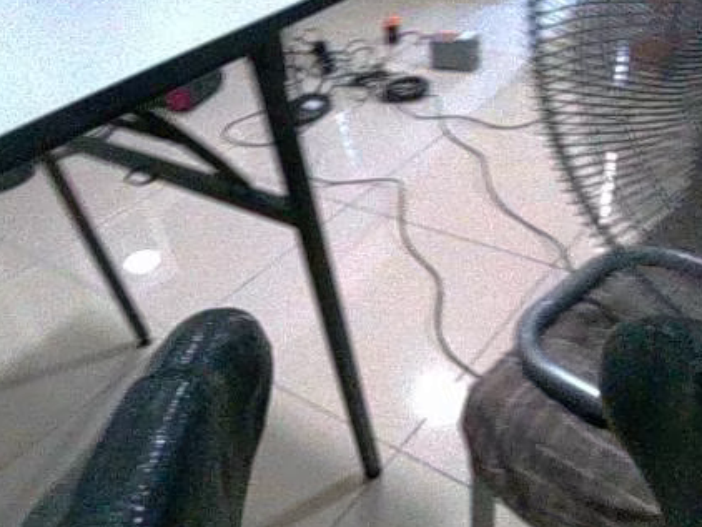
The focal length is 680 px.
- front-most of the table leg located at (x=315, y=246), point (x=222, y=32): point (x=222, y=32)
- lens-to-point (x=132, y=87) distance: 51.2 centimeters
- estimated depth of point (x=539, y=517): 53.8 centimeters
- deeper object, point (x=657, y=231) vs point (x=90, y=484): point (x=657, y=231)
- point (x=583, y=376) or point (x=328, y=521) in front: point (x=583, y=376)
